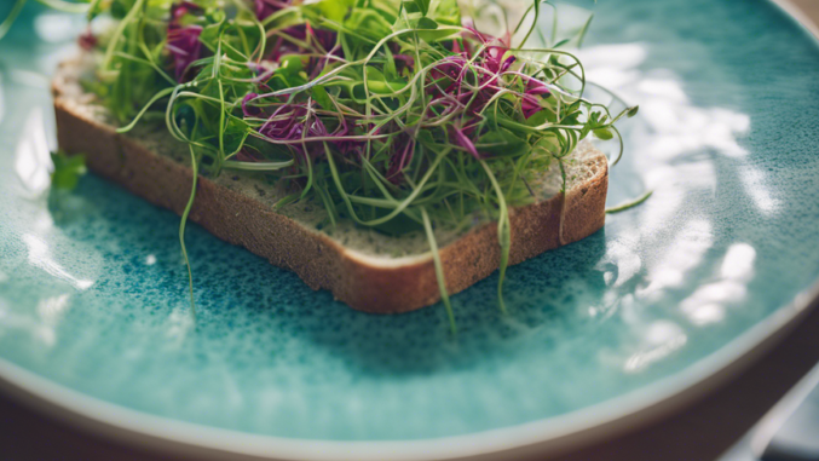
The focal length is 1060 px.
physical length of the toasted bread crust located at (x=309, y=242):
5.1 inches
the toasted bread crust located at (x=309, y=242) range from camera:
9.8 inches
